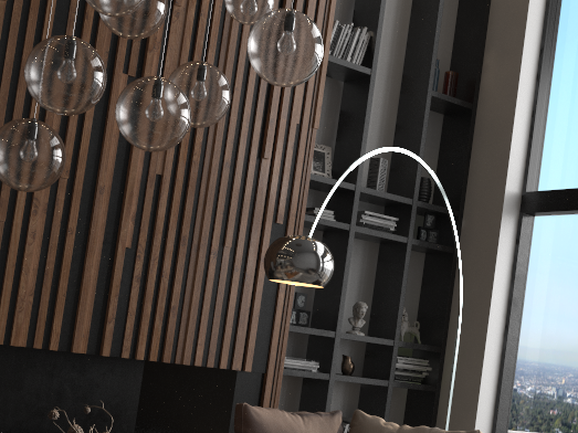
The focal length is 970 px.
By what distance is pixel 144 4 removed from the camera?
3390 millimetres

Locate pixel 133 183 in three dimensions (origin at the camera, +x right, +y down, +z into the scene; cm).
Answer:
(-89, -18, 566)

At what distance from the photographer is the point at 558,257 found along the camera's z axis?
21.8 feet

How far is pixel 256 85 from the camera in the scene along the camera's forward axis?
20.2 ft

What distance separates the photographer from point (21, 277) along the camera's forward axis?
210 inches

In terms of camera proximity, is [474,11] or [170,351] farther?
[474,11]

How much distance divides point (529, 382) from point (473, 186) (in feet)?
4.98

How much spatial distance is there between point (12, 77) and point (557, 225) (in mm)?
3701

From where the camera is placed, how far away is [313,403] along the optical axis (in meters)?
6.64

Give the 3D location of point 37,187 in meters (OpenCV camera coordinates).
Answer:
(-0.81, -0.09, 3.23)

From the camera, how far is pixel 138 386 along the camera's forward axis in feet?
20.2

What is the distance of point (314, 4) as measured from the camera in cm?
638

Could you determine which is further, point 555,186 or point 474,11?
point 474,11

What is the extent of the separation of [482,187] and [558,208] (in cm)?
67

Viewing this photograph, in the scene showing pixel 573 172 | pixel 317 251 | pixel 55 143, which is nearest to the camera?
pixel 55 143

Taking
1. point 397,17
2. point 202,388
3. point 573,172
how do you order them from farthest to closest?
point 397,17 → point 573,172 → point 202,388

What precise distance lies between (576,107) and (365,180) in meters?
1.59

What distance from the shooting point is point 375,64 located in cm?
681

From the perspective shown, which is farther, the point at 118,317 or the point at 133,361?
the point at 133,361

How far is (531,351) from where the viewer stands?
6684mm

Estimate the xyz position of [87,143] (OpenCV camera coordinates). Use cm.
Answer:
(-112, -40, 555)

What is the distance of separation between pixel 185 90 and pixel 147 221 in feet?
7.63

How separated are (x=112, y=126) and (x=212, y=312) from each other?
1.25 m
